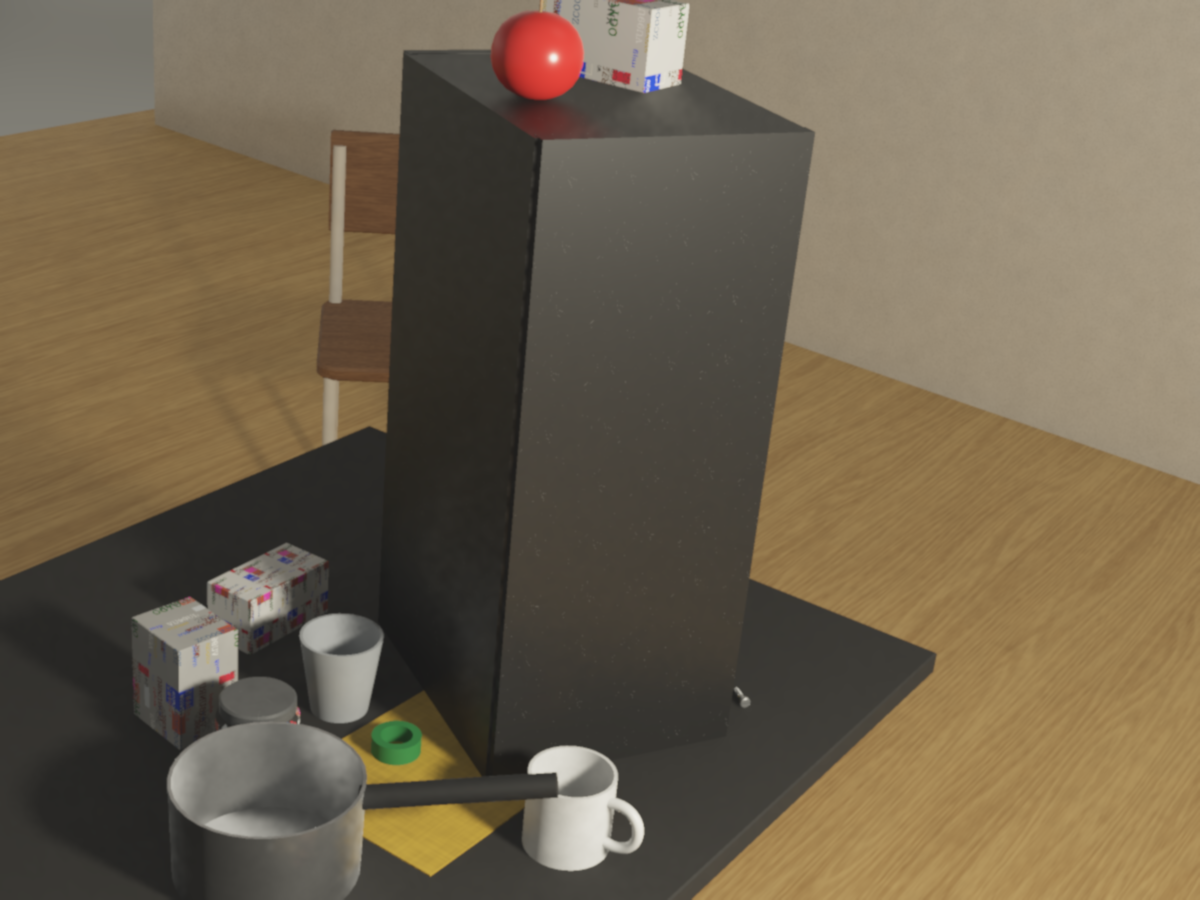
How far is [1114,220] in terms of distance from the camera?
4429 mm

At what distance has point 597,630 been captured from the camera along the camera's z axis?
161.4 centimetres

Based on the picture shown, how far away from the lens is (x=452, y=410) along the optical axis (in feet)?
5.29

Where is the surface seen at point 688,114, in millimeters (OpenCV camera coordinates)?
(79, -299, 1504)

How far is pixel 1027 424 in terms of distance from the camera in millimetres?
4750

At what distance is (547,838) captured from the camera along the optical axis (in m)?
1.52

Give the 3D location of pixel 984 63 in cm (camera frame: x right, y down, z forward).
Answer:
(103.3, -103.9, 453.3)

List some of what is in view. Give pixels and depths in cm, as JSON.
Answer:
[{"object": "mug", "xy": [574, 820], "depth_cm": 151.1}]

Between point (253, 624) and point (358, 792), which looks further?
point (253, 624)

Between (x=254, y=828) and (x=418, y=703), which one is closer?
(x=254, y=828)

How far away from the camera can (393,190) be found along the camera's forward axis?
372.9 cm

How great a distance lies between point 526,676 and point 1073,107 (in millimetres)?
3297

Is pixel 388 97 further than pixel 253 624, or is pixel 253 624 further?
pixel 388 97

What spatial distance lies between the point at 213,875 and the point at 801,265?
12.746 feet

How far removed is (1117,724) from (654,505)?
2.09 m

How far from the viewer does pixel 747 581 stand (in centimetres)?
167.4

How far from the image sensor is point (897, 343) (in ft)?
16.20

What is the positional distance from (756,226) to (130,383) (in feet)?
10.63
